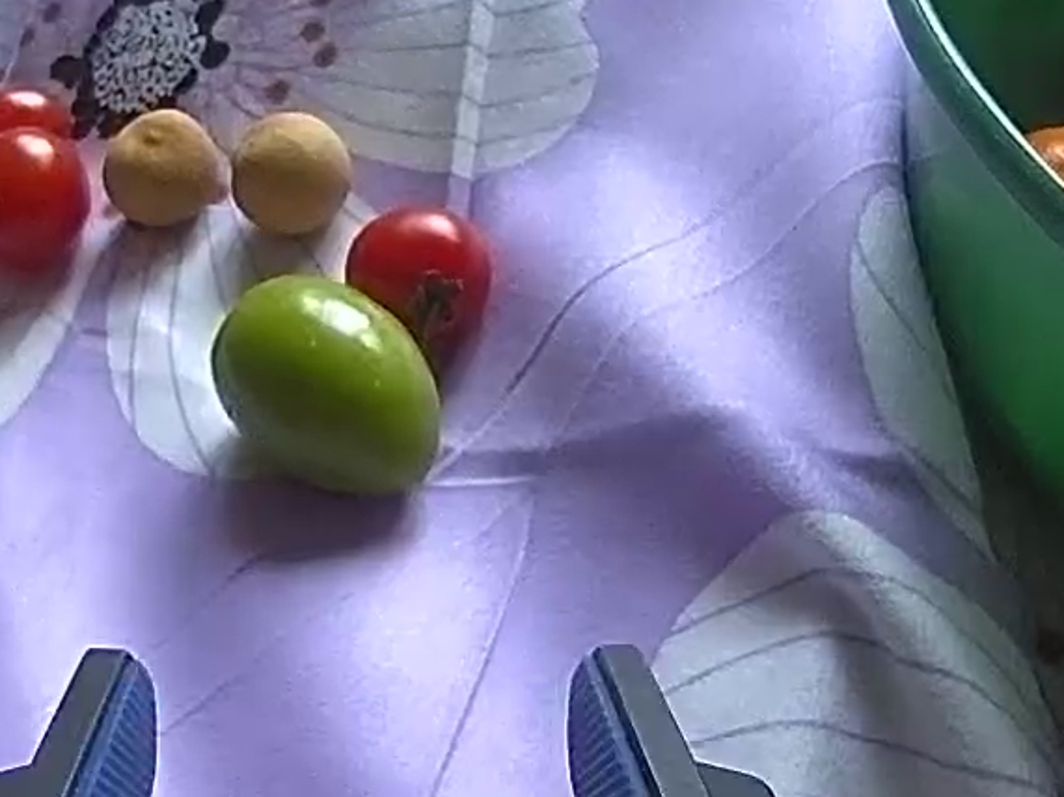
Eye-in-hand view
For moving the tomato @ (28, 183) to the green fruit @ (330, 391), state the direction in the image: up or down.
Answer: down
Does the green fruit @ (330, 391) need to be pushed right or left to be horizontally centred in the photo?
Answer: right
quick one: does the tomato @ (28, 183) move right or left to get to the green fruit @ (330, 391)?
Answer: right
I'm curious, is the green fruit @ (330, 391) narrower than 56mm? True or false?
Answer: true
